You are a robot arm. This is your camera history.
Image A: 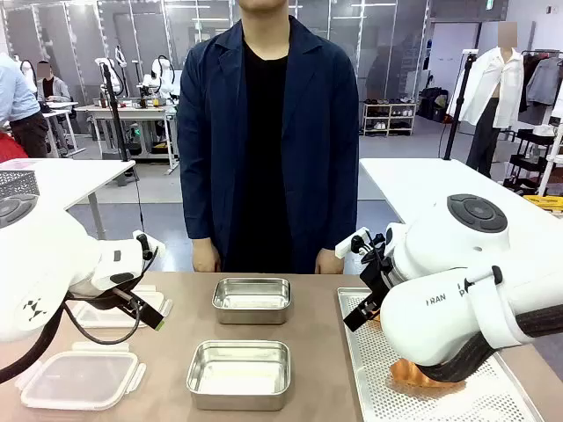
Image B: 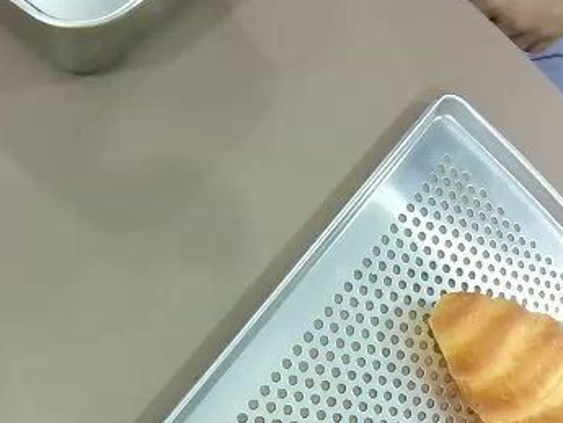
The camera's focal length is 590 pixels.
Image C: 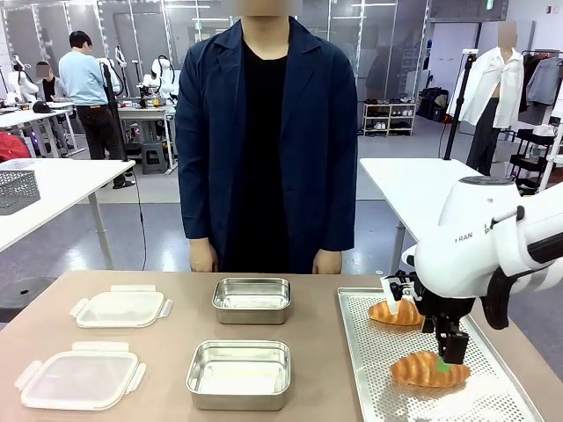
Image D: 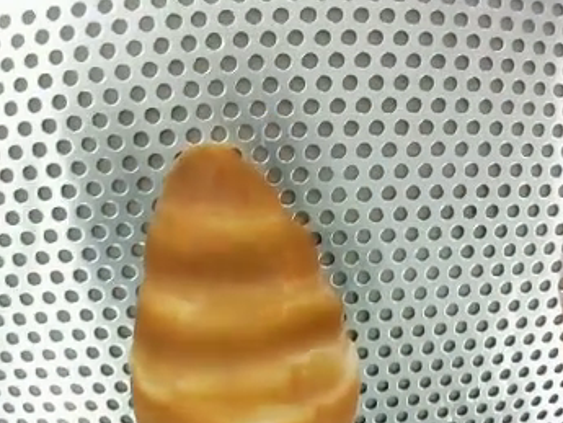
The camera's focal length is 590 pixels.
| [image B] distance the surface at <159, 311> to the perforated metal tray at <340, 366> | 8.8 cm |
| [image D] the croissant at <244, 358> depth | 15.1 cm |
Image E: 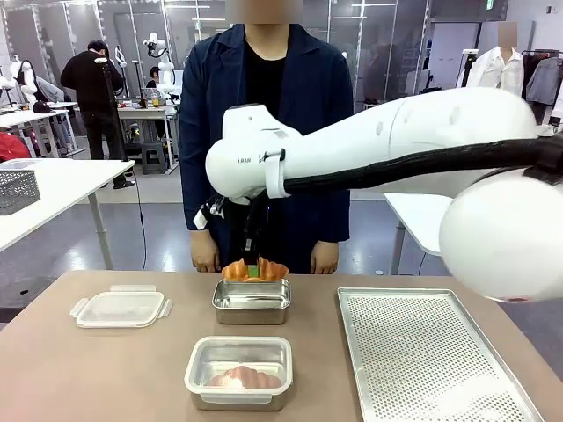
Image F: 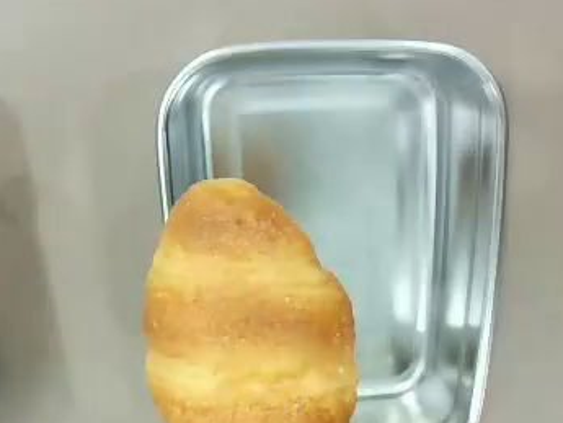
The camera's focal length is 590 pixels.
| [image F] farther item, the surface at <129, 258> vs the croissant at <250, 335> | the surface at <129, 258> |
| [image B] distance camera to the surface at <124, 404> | 24.4 cm |
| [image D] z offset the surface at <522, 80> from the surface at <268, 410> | 3.3 cm |
